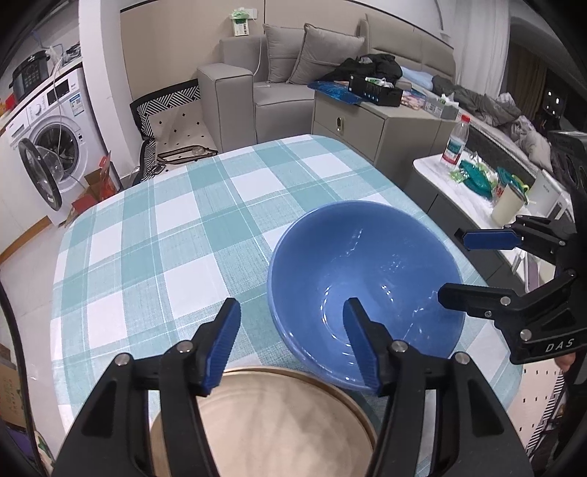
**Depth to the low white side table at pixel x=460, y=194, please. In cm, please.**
~54.7 centimetres

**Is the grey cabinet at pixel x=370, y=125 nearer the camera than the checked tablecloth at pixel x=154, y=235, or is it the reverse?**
the checked tablecloth

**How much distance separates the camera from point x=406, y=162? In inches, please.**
~29.5 inches

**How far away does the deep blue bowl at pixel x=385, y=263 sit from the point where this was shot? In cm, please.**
~21.6 centimetres

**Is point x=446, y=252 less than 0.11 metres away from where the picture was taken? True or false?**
false

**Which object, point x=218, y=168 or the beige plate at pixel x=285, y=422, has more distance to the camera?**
point x=218, y=168

